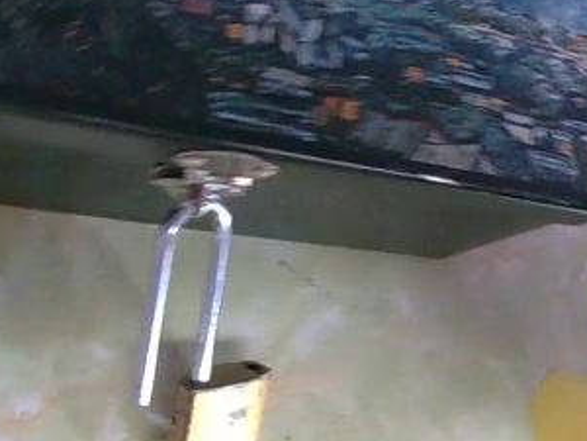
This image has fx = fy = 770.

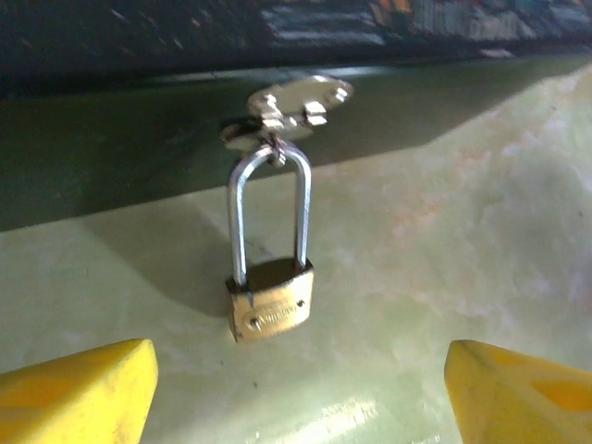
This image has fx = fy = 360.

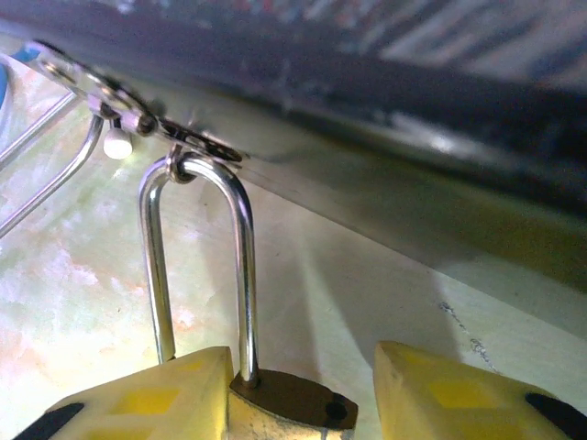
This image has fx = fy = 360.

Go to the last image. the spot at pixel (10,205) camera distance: 20 centimetres
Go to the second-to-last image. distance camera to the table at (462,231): 19 centimetres
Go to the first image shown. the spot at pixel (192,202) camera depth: 19 centimetres
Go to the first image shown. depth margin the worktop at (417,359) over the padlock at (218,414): 6 centimetres
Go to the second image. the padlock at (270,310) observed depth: 12 centimetres
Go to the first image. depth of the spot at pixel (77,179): 20 centimetres
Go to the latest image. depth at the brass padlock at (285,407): 8 centimetres
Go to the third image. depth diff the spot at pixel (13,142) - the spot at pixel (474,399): 15 centimetres
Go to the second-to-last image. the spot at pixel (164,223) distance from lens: 13 centimetres
